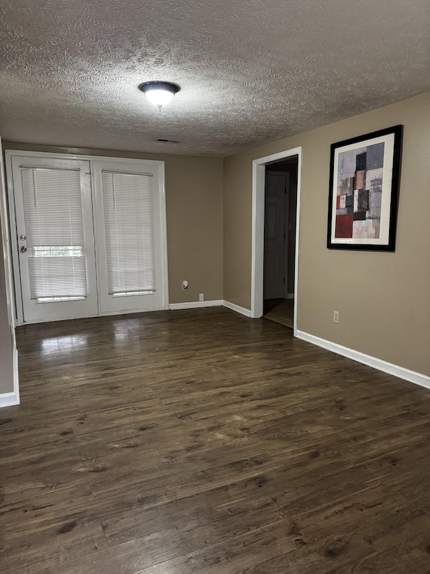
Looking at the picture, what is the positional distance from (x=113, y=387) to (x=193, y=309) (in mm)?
3031

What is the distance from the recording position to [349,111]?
3492mm

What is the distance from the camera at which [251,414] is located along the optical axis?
272 cm

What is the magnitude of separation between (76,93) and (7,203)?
2482 millimetres

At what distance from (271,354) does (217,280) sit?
2.56 metres

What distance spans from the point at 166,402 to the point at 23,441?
98 cm

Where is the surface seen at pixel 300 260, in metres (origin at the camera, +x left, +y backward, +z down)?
(-1.00, -4.52, -0.31)

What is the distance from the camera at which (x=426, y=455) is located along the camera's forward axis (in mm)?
2223

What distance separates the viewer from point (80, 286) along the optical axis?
5.48 meters

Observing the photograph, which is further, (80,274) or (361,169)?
(80,274)

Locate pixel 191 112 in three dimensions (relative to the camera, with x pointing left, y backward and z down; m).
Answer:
(0.21, -3.56, -1.61)

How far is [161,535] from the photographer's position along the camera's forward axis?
167 centimetres

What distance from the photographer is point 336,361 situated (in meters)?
3.77

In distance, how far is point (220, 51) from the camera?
7.59 feet

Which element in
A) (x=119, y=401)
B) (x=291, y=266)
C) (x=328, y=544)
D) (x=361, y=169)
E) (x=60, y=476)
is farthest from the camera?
(x=291, y=266)

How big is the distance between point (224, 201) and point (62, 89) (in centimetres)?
350

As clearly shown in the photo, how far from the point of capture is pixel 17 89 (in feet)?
9.64

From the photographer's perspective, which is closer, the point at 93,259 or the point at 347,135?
the point at 347,135

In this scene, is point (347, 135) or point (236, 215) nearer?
point (347, 135)

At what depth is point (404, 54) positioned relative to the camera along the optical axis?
2.31 metres

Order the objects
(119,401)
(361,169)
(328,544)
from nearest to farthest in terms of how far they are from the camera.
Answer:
(328,544)
(119,401)
(361,169)

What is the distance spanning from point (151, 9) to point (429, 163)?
2.31 metres

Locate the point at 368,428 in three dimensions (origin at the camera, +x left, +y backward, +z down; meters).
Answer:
(-1.00, -2.53, 0.92)
